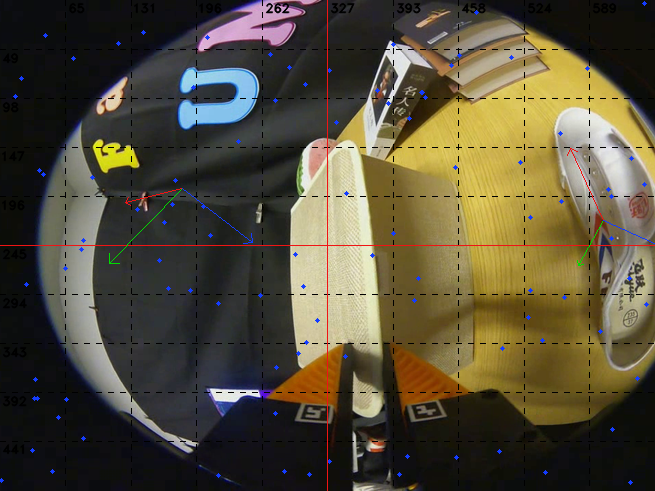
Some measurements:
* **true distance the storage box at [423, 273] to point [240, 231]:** 1.042 meters
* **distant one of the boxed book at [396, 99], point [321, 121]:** point [321, 121]
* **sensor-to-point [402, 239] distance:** 0.181 meters
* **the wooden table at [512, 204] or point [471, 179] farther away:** point [471, 179]
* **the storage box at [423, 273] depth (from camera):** 0.186 meters
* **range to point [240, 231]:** 1.077 meters
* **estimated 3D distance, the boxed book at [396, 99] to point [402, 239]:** 0.252 meters
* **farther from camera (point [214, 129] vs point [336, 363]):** point [214, 129]
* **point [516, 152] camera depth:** 0.171 meters
